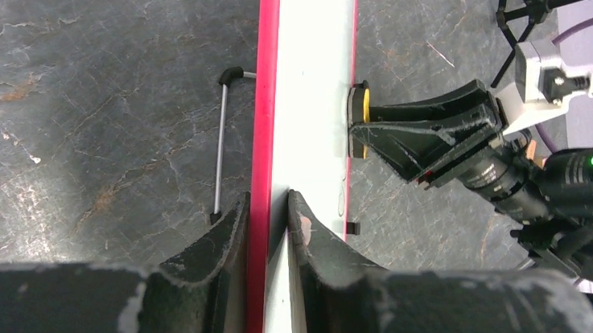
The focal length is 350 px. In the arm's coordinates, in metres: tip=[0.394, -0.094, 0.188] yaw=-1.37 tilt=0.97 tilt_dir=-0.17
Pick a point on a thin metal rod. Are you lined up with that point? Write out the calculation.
Thin metal rod: at (223, 104)
Spot straight below the gripper: (175, 174)
Offset right in the picture ≈ 0.045 m
Offset up in the picture ≈ 0.063 m
Picture right, in the arm's axes = (cos(yaw), sin(yaw)) = (cos(-1.37), sin(-1.37)) = (0.199, -0.980)
Picture up, in the arm's axes = (-sin(yaw), cos(yaw)) = (0.980, 0.199)
Move = offset right * picture right + offset up * picture up = 0.045 * (0.199, -0.980) + 0.063 * (0.980, 0.199) = (0.071, -0.032) m
Target = tip + move = (0.394, -0.094) + (0.071, -0.032) = (0.465, -0.126) m
Length of the move = sqrt(0.071^2 + (-0.032)^2) = 0.078 m
Lined up (within 0.02 m)? 0.078 >= 0.02, so no
